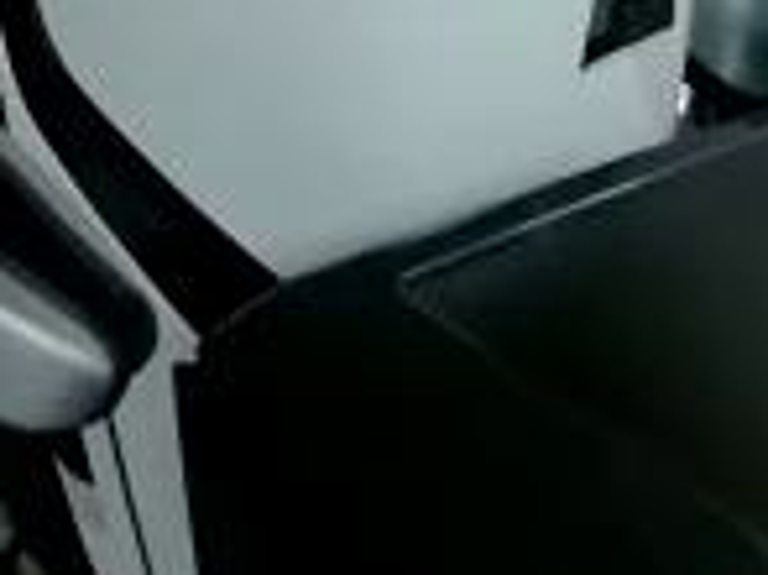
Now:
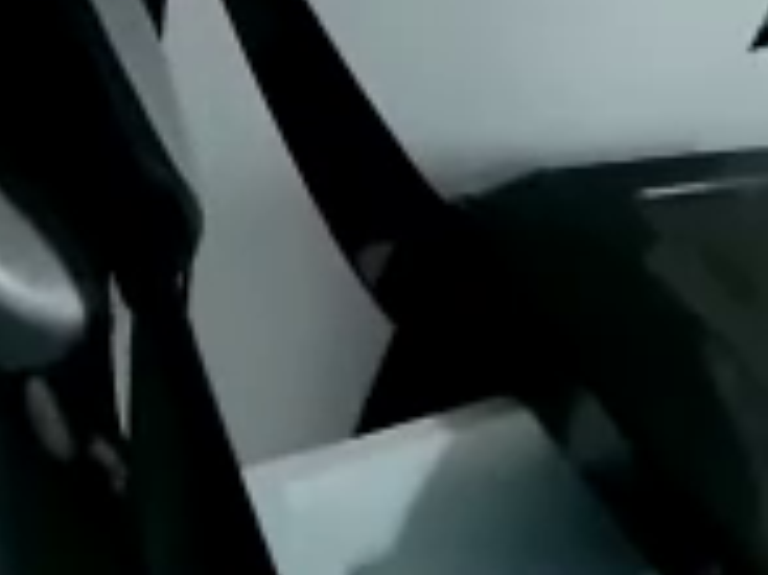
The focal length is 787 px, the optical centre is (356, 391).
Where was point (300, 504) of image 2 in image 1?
moved
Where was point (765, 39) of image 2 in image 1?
[595, 52]
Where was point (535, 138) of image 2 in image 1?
[377, 217]
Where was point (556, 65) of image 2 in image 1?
[384, 145]
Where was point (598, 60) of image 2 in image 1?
[424, 128]
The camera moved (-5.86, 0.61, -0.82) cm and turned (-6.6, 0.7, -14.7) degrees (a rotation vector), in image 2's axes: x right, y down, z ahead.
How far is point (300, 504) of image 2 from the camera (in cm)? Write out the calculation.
In image 1: it moved, so can't triangulate
Depth ≈ 19.2 cm
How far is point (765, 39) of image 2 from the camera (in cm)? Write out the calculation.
In image 1: (595, 52)
Lens distortion: too large to triangulate
Depth ≈ 44.7 cm
